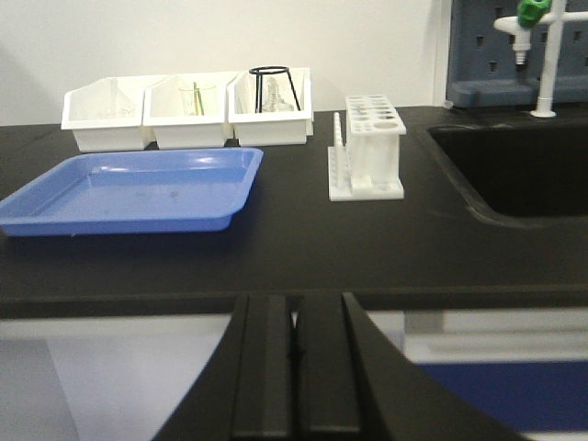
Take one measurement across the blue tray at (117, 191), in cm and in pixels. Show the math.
Real size ≈ 33.2 cm
Edge pixels: (11, 195), (249, 188)
Size in pixels = √((249 − 11)² + (195 − 188)²) = 238 px
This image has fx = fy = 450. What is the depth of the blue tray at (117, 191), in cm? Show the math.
Depth = focal length × real size / size in pixels = 450 × 33.2 / 238 = 62.8 cm
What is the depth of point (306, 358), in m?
0.094
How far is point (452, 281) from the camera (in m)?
0.431
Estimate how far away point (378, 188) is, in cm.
61.6
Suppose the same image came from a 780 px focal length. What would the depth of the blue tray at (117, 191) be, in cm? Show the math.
Depth = focal length × real size / size in pixels = 780 × 33.2 / 238 = 108.8 cm
